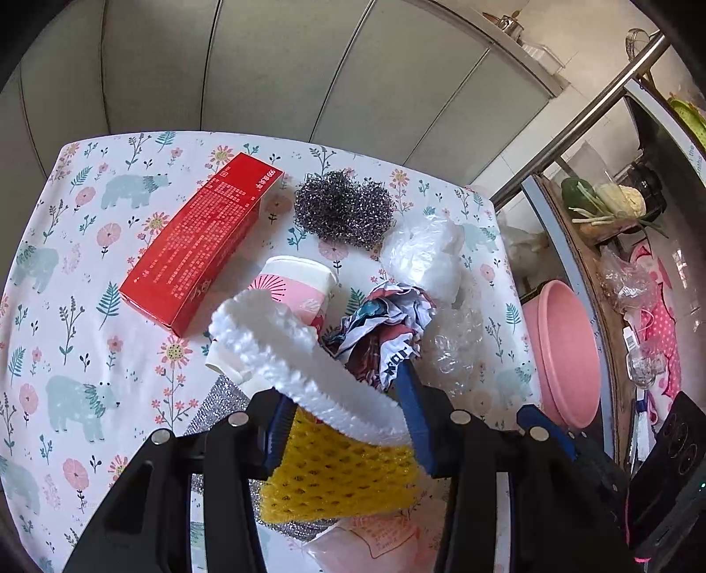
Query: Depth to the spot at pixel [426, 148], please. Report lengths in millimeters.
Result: Roughly 940 mm.
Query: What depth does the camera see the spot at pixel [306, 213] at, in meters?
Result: Roughly 0.171 m.
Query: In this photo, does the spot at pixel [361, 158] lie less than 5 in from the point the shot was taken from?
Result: No.
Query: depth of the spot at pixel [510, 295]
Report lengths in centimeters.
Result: Roughly 26.2 cm.
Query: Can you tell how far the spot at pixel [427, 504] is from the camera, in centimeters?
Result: Roughly 14.9 cm.
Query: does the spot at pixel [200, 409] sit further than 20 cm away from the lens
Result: No.
